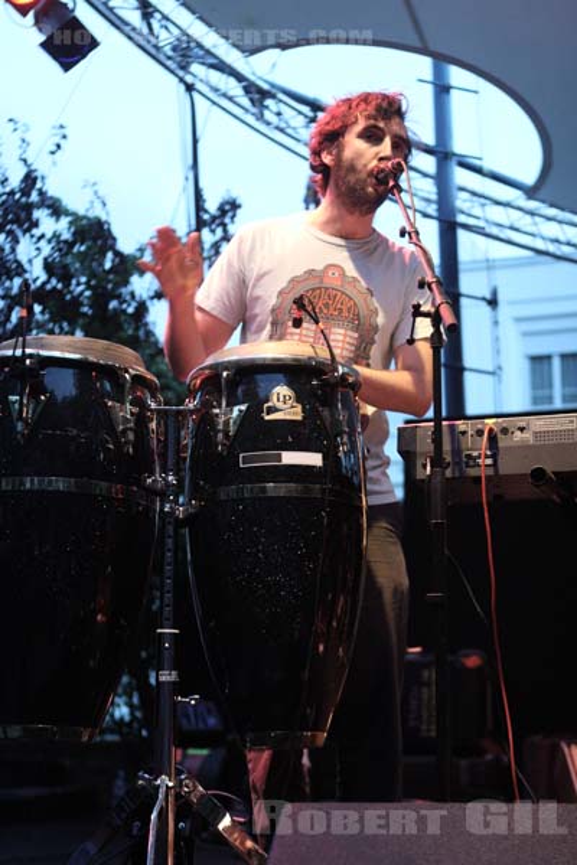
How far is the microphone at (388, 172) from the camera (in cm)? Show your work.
Edge pixels: (374, 172), (404, 171)
Real size parallel to the image plane ~ 7.1 cm
Size in pixels = sqrt((404 - 374)**2 + (172 - 171)**2) = 30 px
Focal length ~ 1160 px
Depth = focal length * real size / size in pixels = 1160 * 7.1 / 30 = 274.5 cm
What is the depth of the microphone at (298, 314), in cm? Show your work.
Edge pixels: (299, 295), (298, 329)
Real size parallel to the image plane ~ 6.6 cm
Size in pixels = sqrt((299 - 298)**2 + (329 - 295)**2) = 34 px
Depth = focal length * real size / size in pixels = 1160 * 6.6 / 34 = 225.2 cm
